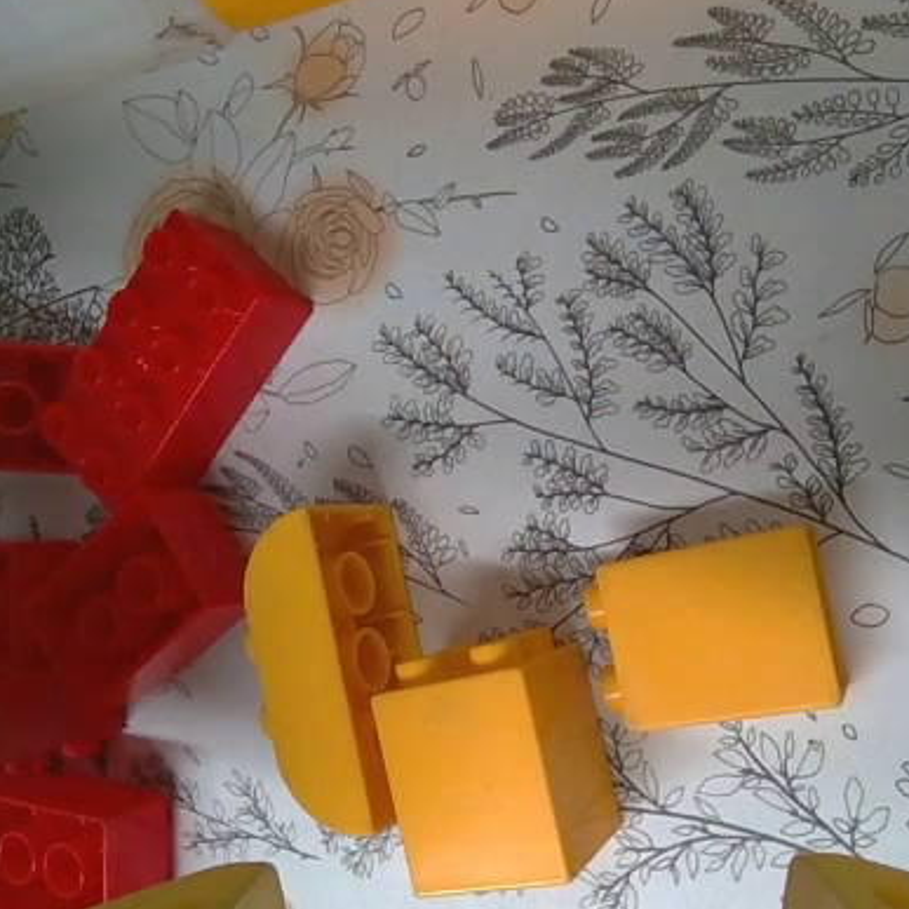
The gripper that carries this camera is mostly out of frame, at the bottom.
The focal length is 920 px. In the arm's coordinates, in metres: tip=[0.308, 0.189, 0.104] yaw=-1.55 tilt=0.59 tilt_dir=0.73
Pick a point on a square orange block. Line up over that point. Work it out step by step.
Square orange block: at (494, 745)
Where the gripper would land: (718, 730)
Offset right in the picture ≈ -0.032 m
Offset up in the picture ≈ 0.002 m
Picture right, in the arm's axes = (cos(yaw), sin(yaw)) = (cos(-1.55), sin(-1.55)) = (0.021, -1.000)
Picture up, in the arm's axes = (-sin(yaw), cos(yaw)) = (1.000, 0.021)
Move = offset right × picture right + offset up × picture up = -0.032 × (0.021, -1.000) + 0.002 × (1.000, 0.021) = (0.001, 0.032) m
New position = tip + move = (0.308, 0.189) + (0.001, 0.032) = (0.309, 0.221) m
Length of the move = √(0.001² + 0.032²) = 0.032 m
Lined up before moving (within 0.02 m)? 0.032 ≥ 0.02, so no
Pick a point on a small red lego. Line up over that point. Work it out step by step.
Small red lego: at (55, 844)
Where the gripper would land: (718, 730)
Offset right in the picture ≈ -0.154 m
Offset up in the picture ≈ -0.032 m
Picture right, in the arm's axes = (cos(yaw), sin(yaw)) = (cos(-1.55), sin(-1.55)) = (0.021, -1.000)
Picture up, in the arm's axes = (-sin(yaw), cos(yaw)) = (1.000, 0.021)
Move = offset right × picture right + offset up × picture up = -0.154 × (0.021, -1.000) + (-0.032) × (1.000, 0.021) = (-0.035, 0.153) m
New position = tip + move = (0.308, 0.189) + (-0.035, 0.153) = (0.273, 0.342) m
Length of the move = √((-0.035)² + 0.153²) = 0.157 m
Lined up before moving (within 0.02 m)? 0.157 ≥ 0.02, so no
